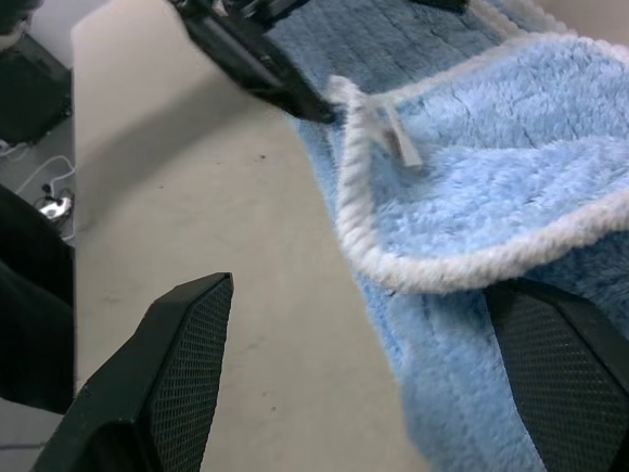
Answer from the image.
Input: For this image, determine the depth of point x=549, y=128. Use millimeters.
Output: From the lens, point x=549, y=128 is about 122 mm away.
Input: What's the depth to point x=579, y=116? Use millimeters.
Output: In camera coordinates, point x=579, y=116 has a depth of 120 mm.
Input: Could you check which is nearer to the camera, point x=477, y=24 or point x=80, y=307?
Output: Of point x=477, y=24 and point x=80, y=307, nearest the camera position is point x=477, y=24.
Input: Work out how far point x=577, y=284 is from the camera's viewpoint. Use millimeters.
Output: The distance between the lens and point x=577, y=284 is 93 mm.
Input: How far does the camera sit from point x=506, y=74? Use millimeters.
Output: Point x=506, y=74 sits 148 mm from the camera.
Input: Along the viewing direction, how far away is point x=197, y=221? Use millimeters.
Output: From the look of it, point x=197, y=221 is 228 mm from the camera.
